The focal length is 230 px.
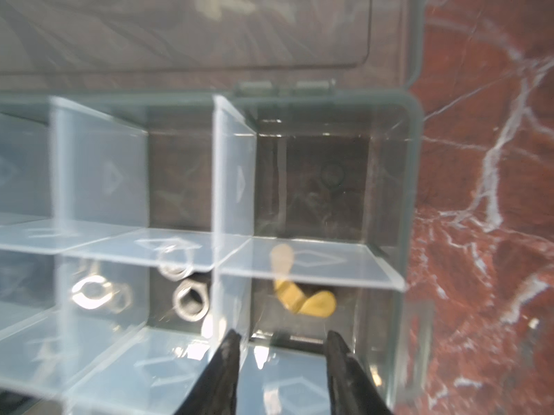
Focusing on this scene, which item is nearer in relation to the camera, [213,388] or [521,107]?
[213,388]

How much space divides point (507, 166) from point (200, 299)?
0.192 m

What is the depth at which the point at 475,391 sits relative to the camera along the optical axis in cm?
13.8

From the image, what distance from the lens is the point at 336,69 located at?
0.440 ft

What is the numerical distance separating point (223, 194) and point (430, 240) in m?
0.120

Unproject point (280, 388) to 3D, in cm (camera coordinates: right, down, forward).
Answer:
(0.2, 8.5, 11.7)

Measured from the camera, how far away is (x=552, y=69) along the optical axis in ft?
0.390

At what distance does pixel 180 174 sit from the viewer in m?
0.154

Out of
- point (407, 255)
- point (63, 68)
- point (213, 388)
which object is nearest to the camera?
point (213, 388)

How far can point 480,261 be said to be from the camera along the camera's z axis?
0.132 m

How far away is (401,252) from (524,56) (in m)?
0.123

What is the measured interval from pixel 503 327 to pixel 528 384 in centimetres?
3.4

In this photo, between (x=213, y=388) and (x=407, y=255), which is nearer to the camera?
(x=213, y=388)

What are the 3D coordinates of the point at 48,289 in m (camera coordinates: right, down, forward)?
(-0.161, 0.054, 0.166)

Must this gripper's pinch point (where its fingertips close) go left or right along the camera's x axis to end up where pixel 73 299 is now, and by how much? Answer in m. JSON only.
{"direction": "left", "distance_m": 0.096}

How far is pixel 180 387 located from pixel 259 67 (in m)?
0.168

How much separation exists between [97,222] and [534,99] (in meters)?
0.234

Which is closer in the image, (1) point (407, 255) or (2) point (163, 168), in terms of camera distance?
(1) point (407, 255)

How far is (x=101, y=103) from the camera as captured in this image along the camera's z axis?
109mm

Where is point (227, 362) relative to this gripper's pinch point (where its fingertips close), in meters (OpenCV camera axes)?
(-0.016, -0.004, -0.018)

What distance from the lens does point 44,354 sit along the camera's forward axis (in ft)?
0.432

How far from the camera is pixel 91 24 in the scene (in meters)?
0.157

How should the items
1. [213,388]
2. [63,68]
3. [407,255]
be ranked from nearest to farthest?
[213,388] < [407,255] < [63,68]

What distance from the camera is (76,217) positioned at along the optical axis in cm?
11.0

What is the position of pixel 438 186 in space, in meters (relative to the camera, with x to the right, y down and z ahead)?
(0.091, -0.011, 0.132)

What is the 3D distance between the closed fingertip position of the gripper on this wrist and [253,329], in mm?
66

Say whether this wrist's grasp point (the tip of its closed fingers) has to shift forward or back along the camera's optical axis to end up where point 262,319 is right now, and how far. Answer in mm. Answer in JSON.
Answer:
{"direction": "forward", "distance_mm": 58}
